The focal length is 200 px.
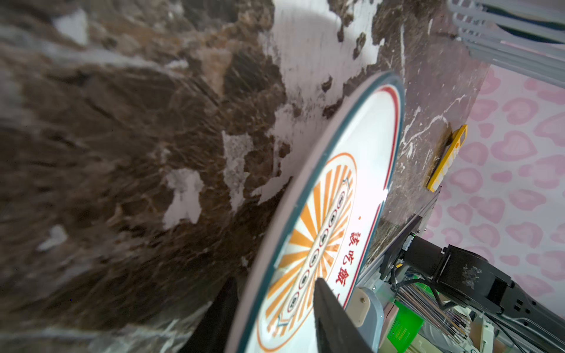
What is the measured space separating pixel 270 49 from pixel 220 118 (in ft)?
0.110

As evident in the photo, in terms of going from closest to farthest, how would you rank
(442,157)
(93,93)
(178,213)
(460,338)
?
(93,93)
(178,213)
(442,157)
(460,338)

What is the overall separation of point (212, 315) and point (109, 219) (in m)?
0.045

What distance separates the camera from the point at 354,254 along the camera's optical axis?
196 millimetres

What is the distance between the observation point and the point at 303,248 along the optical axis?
105 mm

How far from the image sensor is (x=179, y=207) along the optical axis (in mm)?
77

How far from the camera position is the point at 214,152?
7.9cm

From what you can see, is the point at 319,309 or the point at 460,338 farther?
the point at 460,338

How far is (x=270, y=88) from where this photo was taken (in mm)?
86

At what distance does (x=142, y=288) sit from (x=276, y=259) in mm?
57

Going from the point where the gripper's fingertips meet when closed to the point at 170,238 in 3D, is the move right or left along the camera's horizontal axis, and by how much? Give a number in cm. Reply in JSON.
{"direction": "left", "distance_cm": 4.1}

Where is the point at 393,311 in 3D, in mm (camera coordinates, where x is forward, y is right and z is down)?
(633, 380, 407)

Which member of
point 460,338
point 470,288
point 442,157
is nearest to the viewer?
point 470,288

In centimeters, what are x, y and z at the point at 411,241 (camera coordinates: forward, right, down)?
(41.7, 28.9, 12.9)

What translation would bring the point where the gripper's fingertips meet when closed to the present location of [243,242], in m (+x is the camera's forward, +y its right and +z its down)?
(0.012, -0.016, -0.018)

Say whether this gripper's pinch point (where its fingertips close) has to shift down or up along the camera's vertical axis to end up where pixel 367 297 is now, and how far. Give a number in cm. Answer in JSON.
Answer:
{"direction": "down", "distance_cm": 9.5}

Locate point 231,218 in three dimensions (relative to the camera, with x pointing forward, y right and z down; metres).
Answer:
(0.095, -0.021, 0.019)

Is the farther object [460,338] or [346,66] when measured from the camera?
[460,338]

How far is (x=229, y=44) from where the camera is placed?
0.228 feet

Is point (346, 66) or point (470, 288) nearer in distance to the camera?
point (346, 66)

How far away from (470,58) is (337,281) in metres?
0.372

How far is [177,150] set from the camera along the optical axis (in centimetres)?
7.0

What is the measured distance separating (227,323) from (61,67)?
0.082 meters

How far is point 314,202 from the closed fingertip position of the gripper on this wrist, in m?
0.044

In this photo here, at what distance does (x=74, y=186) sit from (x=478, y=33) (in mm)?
328

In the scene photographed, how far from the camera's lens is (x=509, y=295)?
0.319 m

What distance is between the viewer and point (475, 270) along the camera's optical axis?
0.335m
